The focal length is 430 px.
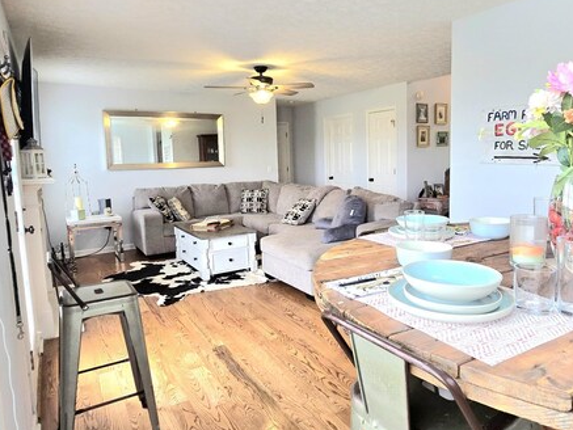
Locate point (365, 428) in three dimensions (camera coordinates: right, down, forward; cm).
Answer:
(21, 56, 113)

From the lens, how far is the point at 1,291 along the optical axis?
157cm

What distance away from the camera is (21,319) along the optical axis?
202 cm

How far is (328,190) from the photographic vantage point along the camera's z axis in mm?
5203

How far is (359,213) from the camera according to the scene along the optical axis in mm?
4039

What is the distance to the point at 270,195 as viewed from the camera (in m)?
6.31

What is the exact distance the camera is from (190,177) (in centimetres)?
658

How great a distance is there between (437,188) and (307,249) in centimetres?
350

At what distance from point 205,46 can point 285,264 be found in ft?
6.70

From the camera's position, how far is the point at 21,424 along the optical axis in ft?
5.44

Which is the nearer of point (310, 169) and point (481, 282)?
point (481, 282)

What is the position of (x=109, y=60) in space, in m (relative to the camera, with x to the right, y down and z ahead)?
(-1.73, -1.53, 4.34)

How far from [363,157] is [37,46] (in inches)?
184

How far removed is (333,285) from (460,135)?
2.41 meters

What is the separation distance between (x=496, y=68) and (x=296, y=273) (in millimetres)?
2231

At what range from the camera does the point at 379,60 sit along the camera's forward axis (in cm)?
441

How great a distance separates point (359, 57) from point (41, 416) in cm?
379

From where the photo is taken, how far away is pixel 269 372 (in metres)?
2.51

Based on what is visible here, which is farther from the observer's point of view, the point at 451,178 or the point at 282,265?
the point at 282,265

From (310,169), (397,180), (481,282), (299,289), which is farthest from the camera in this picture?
(310,169)

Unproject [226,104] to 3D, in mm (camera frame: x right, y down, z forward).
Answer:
(-915, -1732, 6678)

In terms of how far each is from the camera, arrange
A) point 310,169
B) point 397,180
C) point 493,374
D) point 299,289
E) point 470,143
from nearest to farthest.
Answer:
point 493,374, point 470,143, point 299,289, point 397,180, point 310,169

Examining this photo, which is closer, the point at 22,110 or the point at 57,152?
the point at 22,110
